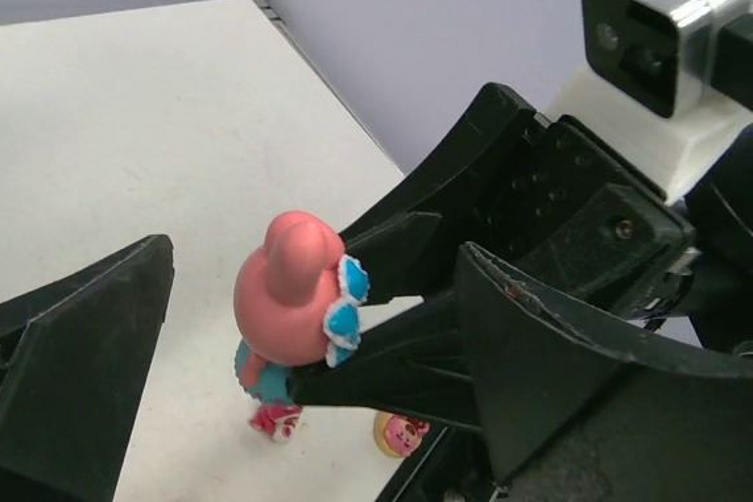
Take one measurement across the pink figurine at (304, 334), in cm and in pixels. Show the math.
Physical span ~ 4.0 cm
Opposite edges: (234, 289), (343, 360)
Span in the image = sqrt((343 - 234)**2 + (360 - 289)**2) = 130 px
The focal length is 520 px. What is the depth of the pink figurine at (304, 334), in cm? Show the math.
Distance from the camera = focal length * physical span / span in the image = 520 * 4.0 / 130 = 16.0 cm
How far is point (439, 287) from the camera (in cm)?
23.5
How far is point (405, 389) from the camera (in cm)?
19.0
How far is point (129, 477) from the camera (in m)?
0.438
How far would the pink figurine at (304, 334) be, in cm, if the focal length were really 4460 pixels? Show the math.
Distance from the camera = focal length * physical span / span in the image = 4460 * 4.0 / 130 = 137.2 cm
